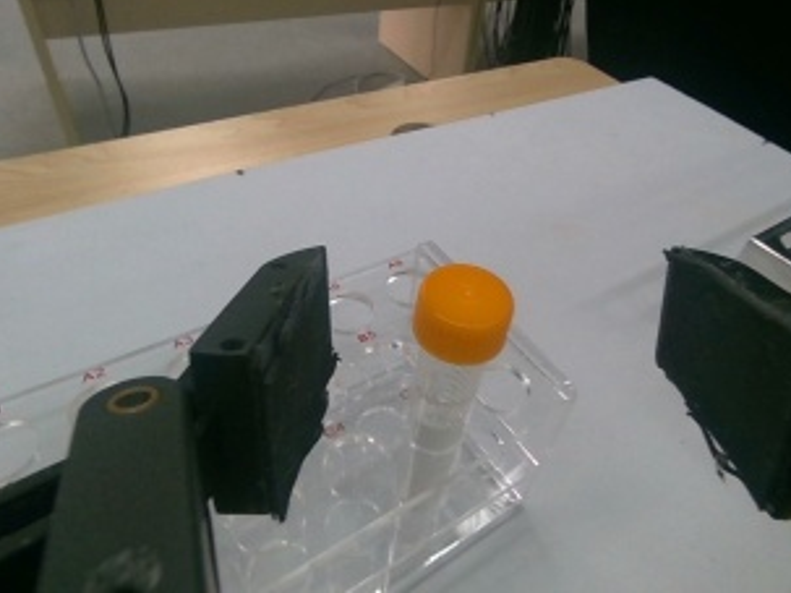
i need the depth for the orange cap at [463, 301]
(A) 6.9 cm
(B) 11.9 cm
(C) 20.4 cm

(B) 11.9 cm

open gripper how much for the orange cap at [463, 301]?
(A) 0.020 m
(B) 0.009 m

(A) 0.020 m

